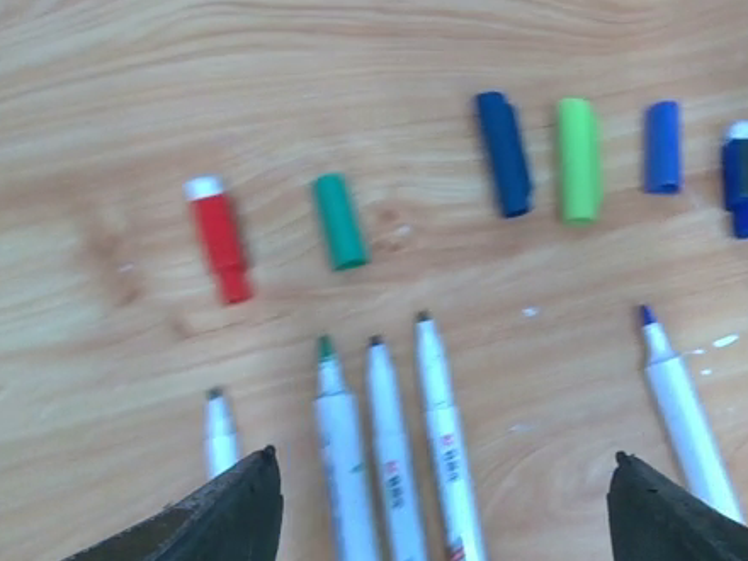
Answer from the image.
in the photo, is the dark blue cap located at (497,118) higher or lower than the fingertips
higher
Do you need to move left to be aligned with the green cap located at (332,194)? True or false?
true
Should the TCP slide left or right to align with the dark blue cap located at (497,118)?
right
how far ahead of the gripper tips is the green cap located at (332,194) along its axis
~4.7 in
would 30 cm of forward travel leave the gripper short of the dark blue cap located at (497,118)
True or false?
false
